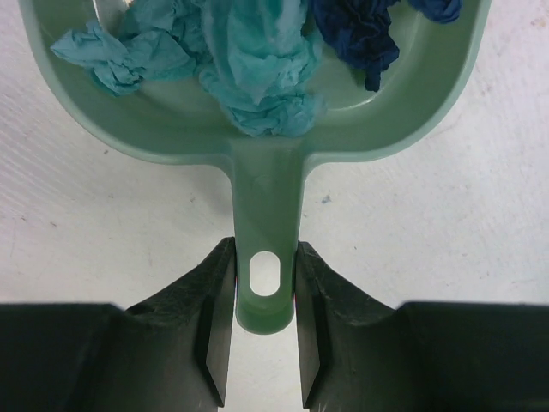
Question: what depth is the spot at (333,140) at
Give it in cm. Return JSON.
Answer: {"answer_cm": 12.7}

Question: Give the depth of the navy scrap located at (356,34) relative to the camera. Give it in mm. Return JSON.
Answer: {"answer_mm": 111}

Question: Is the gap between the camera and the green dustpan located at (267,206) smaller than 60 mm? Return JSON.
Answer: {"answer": false}

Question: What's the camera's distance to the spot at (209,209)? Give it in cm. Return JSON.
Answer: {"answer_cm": 16.8}

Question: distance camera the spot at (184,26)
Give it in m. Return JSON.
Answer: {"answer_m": 0.113}

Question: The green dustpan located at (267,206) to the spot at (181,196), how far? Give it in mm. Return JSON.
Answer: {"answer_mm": 54}

